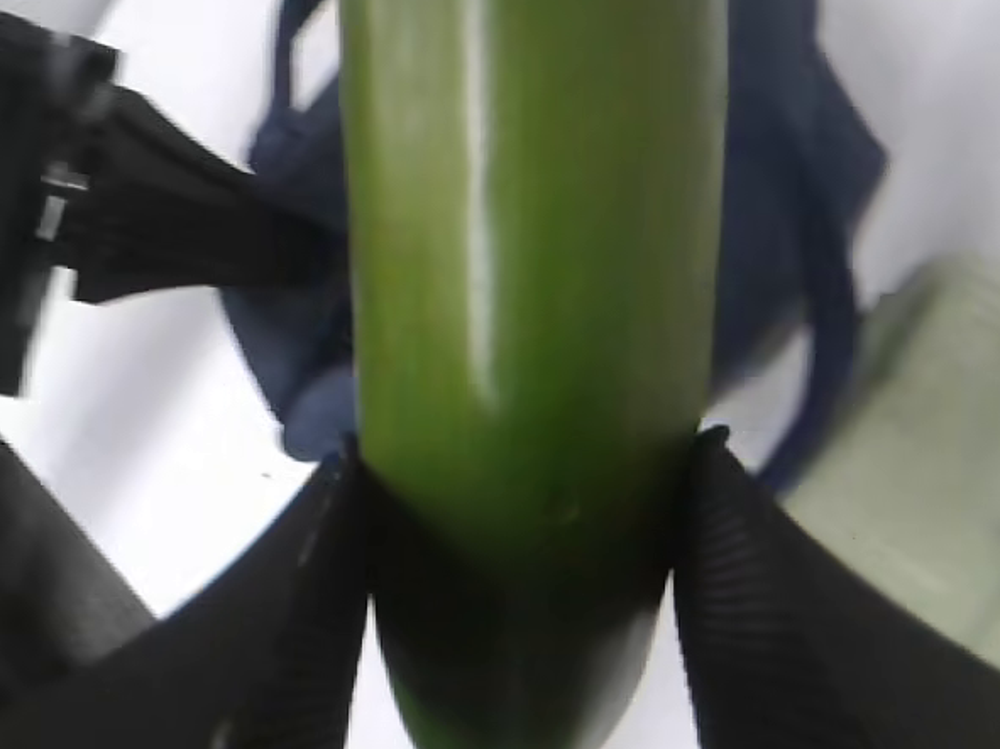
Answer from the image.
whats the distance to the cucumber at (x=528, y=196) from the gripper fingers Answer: 50 millimeters
